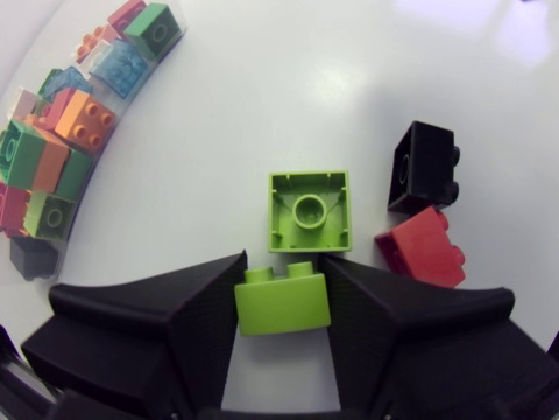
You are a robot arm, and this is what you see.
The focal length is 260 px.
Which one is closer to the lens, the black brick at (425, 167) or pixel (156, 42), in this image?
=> The black brick at (425, 167)
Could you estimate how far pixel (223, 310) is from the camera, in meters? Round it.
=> Approximately 0.08 m
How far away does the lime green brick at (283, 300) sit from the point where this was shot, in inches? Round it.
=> Approximately 4 in
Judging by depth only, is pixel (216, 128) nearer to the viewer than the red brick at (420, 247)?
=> Nope
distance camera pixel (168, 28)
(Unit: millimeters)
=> Approximately 141 mm
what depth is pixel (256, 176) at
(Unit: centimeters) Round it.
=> Approximately 13 cm
